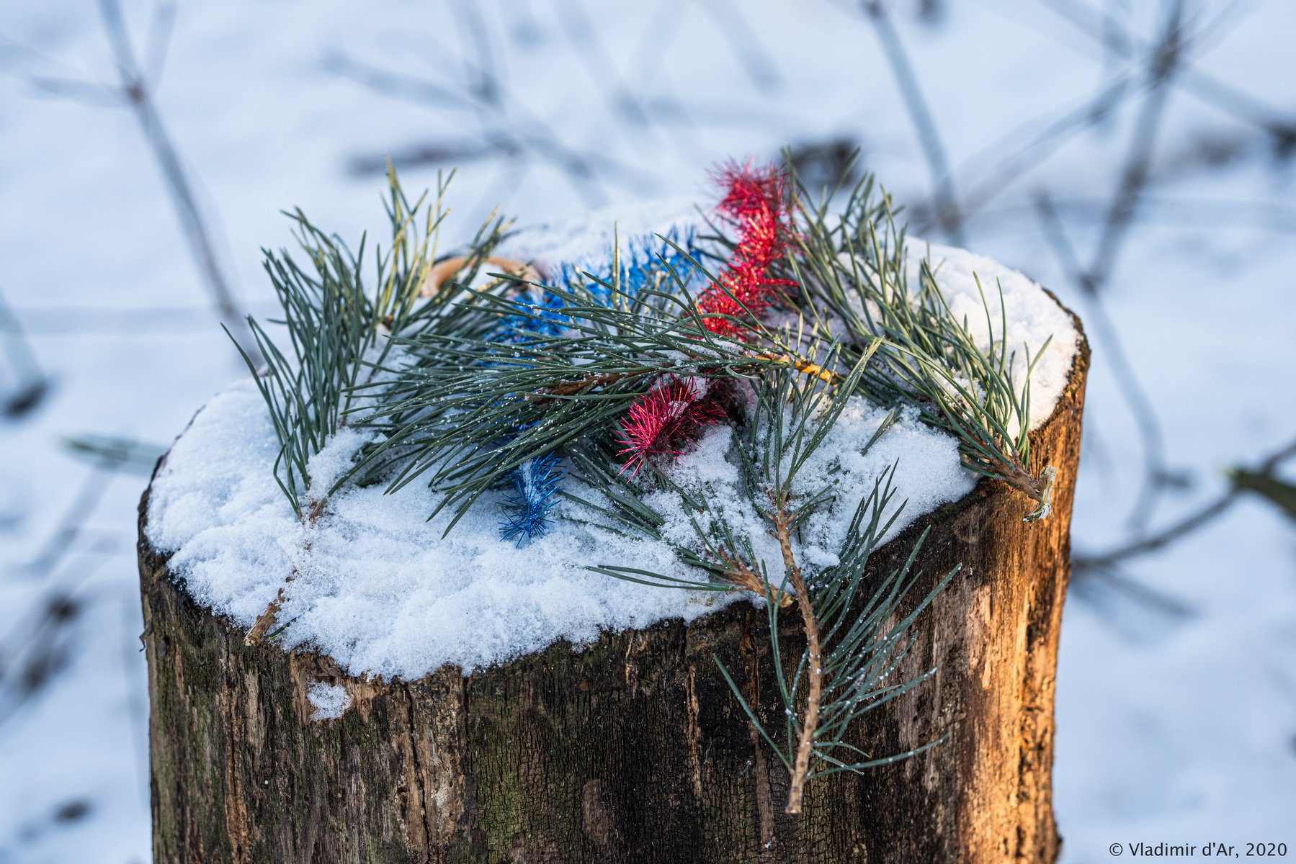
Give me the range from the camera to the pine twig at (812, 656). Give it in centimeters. 40.3
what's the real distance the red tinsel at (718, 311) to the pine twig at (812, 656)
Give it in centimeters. 11.8
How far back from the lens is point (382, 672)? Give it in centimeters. 43.1
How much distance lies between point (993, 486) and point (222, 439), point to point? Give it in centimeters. 25.1
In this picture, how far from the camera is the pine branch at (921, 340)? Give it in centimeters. 48.5
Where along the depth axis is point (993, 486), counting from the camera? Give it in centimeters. 46.4
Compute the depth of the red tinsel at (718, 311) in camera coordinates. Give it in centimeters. 47.0
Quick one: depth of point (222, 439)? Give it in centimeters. 51.9
